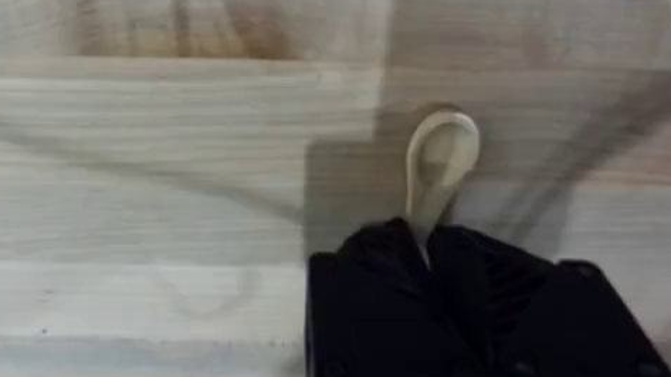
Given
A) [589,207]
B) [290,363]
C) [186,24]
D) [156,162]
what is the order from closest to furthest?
1. [186,24]
2. [156,162]
3. [589,207]
4. [290,363]

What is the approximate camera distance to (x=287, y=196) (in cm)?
20.7

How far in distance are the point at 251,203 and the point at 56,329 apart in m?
0.12

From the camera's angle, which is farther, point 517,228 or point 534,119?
point 517,228

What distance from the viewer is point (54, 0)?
0.546 feet

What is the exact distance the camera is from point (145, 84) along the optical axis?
18.2 centimetres

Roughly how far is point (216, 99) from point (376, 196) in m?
0.07

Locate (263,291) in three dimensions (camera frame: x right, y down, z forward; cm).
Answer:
(-3.3, 4.6, 23.0)

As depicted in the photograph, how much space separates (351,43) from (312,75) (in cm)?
1.7

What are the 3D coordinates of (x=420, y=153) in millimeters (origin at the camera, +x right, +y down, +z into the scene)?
(32, -13, 200)

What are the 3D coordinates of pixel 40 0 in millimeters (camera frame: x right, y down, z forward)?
(-98, -62, 166)

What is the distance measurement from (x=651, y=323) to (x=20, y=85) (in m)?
0.29

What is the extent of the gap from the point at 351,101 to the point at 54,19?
10.5cm

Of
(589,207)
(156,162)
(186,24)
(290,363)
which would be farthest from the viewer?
(290,363)

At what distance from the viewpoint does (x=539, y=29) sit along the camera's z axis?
0.18 metres

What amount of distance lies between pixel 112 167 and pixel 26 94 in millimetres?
40

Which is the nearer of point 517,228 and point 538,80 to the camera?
point 538,80

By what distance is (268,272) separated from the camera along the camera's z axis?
0.23 metres

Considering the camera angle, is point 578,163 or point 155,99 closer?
point 155,99

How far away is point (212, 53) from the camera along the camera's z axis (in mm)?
178

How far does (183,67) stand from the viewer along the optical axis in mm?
180

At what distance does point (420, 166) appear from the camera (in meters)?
0.20

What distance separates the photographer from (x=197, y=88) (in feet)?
0.60
